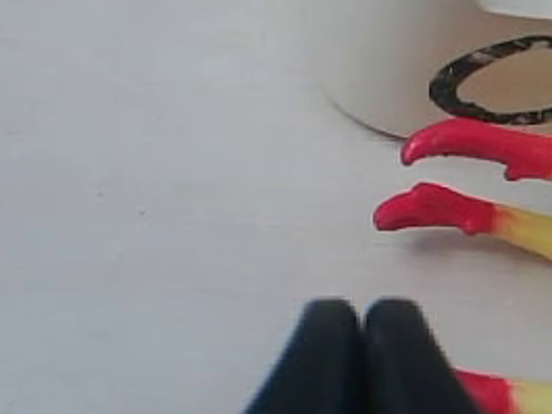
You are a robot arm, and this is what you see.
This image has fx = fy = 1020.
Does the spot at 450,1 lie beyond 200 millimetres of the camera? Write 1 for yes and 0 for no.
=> 1
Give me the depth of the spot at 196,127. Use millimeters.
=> 390 millimetres
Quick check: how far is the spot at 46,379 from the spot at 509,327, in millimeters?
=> 156 millimetres
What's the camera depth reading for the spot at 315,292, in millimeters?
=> 362 millimetres
